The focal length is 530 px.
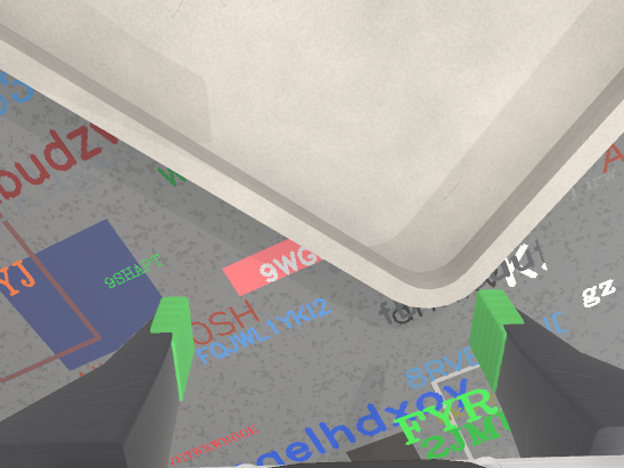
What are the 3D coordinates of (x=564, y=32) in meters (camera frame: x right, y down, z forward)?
(0.069, -0.055, 0.146)

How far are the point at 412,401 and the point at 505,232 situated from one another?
81 millimetres

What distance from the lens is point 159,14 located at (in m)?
0.14

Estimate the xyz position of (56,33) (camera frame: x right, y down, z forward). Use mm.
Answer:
(-68, -53, 140)

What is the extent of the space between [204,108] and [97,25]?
1.36 inches

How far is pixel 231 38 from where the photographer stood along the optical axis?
0.14 m

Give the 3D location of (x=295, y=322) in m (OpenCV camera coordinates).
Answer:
(-0.006, 0.031, 0.187)

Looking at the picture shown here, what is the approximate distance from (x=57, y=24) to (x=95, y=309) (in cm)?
9.2

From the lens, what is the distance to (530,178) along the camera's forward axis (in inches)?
6.35

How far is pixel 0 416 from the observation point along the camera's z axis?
0.656 ft

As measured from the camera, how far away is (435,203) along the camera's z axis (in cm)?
16.6

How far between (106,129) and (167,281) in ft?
0.19

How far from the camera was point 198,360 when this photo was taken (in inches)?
7.57

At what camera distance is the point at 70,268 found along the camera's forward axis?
0.17 m

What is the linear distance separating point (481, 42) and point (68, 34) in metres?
0.11

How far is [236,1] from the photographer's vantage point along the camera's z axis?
0.14m

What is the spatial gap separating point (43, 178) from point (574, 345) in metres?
0.19

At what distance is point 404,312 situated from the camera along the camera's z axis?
18.7 cm
